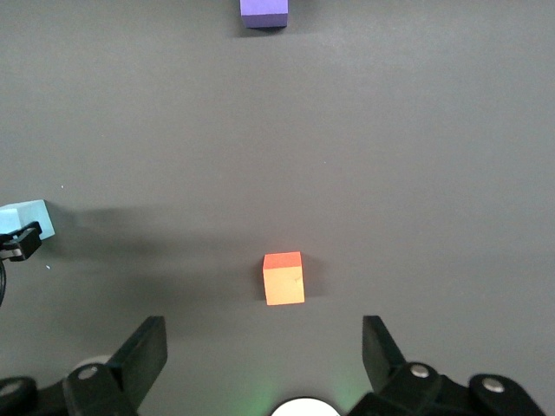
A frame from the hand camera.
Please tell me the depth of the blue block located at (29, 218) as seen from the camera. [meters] 0.505
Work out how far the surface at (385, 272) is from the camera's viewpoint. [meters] 0.571
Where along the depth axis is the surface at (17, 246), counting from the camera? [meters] 0.443
